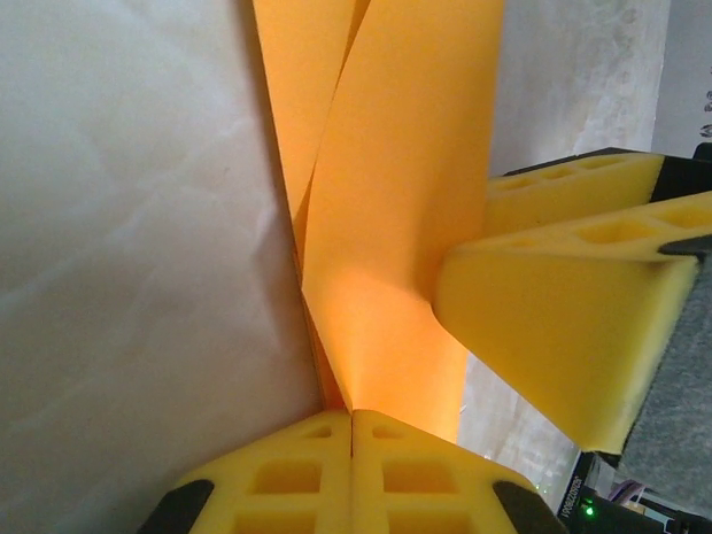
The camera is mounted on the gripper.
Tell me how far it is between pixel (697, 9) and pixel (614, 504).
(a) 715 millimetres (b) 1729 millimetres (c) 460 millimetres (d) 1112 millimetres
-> c
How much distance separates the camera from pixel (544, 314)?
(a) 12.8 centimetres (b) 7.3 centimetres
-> b
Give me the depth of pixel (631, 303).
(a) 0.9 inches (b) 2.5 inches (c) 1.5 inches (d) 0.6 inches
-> b
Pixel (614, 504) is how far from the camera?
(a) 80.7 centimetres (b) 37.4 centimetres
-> b
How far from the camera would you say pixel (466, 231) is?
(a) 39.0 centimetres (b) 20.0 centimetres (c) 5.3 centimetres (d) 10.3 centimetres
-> d
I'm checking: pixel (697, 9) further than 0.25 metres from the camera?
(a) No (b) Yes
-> b
